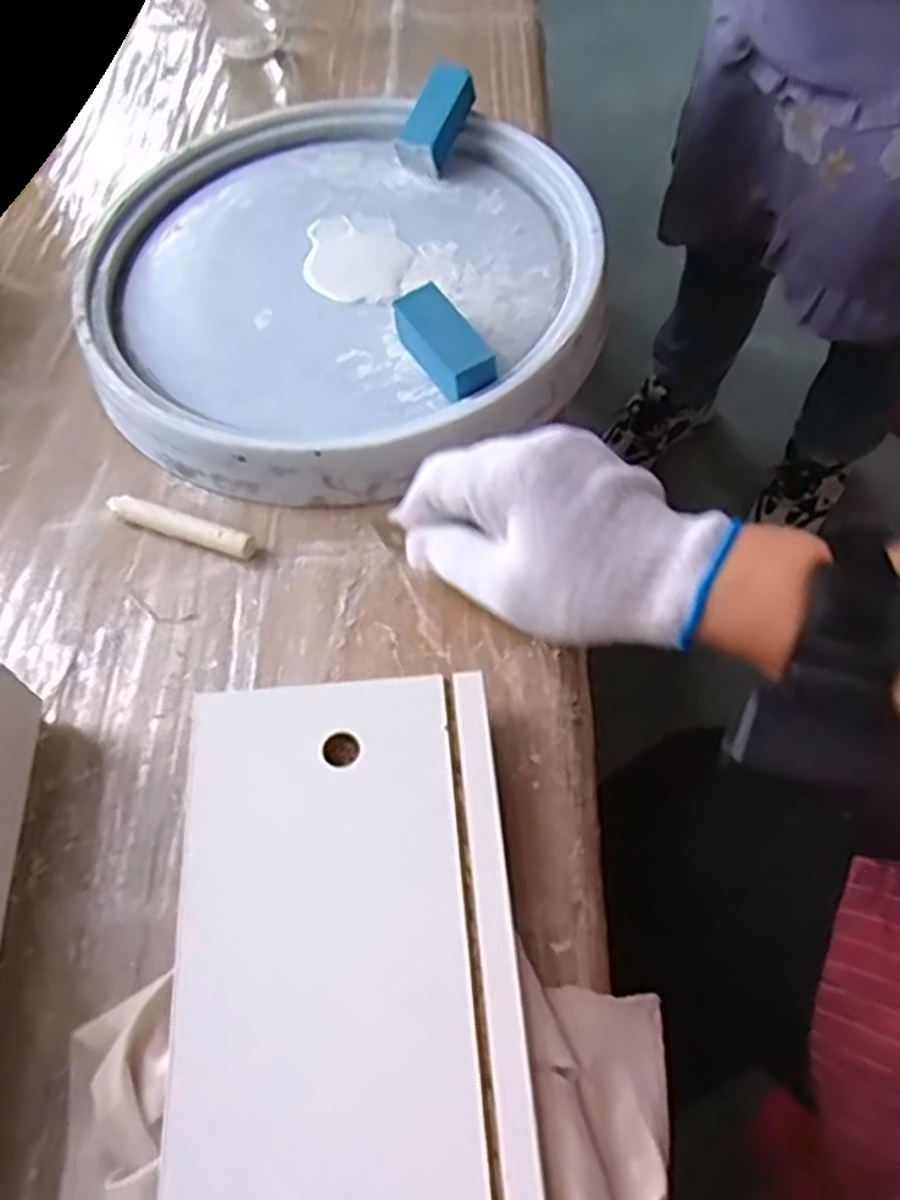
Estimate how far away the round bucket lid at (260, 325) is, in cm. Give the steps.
Opposite edges: (71, 301), (606, 301)
Actual size: about 30.1 cm
Size in the image = 606 - 71 = 535 px
Focal length: about 850 px
Distance from the camera = focal length * actual size / size in the image = 850 * 30.1 / 535 = 47.8 cm
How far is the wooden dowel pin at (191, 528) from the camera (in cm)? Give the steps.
Opposite edges: (106, 502), (258, 552)
Actual size: about 7.8 cm
Size in the image = sqrt((258 - 106)^2 + (552 - 502)^2) = 160 px
Distance from the camera = focal length * actual size / size in the image = 850 * 7.8 / 160 = 41.4 cm
